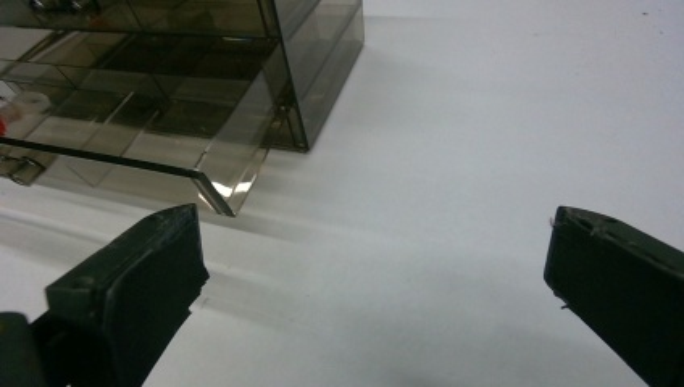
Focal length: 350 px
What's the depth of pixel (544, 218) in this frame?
That's 17.0 centimetres.
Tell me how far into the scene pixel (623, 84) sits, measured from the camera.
Its depth is about 22.7 centimetres.
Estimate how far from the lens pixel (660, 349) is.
It's about 6.3 centimetres away.
